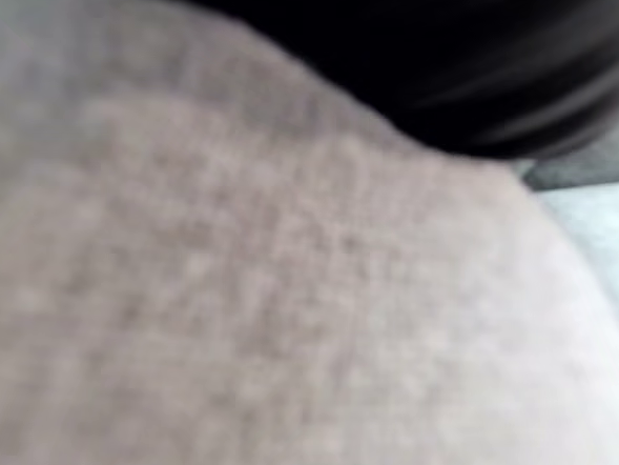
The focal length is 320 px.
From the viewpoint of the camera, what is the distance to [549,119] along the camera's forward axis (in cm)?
7.2

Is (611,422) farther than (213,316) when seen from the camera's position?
Yes

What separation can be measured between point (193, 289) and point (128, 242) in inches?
0.60

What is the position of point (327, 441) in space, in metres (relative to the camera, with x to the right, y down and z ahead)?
(0.003, 0.041, 0.060)

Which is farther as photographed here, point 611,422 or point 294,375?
point 611,422

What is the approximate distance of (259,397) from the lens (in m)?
0.059

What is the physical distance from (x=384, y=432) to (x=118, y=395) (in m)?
0.051

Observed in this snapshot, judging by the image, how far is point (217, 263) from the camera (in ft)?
0.218

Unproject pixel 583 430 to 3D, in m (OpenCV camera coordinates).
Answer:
(0.074, 0.054, 0.083)

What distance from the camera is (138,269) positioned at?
0.061 m

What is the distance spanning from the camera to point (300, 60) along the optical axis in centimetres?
7.4

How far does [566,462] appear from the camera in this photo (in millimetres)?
77

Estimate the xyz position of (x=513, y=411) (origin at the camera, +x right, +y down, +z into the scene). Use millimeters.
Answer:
(51, 45, 77)

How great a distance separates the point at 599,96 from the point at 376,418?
0.086 m

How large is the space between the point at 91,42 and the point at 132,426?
2.51 inches

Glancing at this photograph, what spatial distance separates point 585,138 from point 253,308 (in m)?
0.085

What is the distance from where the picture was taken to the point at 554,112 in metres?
0.071

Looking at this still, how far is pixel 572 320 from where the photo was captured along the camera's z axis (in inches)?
3.46

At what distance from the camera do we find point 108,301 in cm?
5.7
